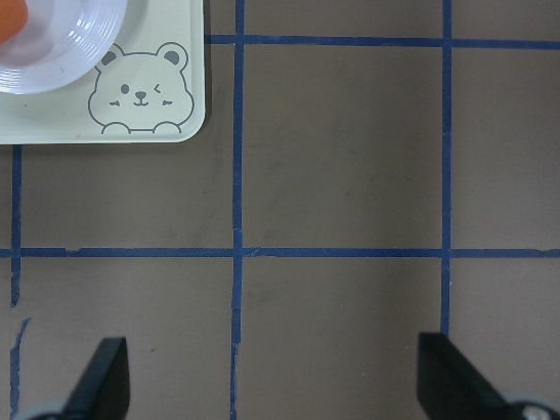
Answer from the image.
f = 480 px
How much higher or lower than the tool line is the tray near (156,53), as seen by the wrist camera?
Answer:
Move 0.150 metres up.
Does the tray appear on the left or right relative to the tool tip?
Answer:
From what I can see, left.
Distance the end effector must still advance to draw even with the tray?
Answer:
0.390 metres in the pointing direction.
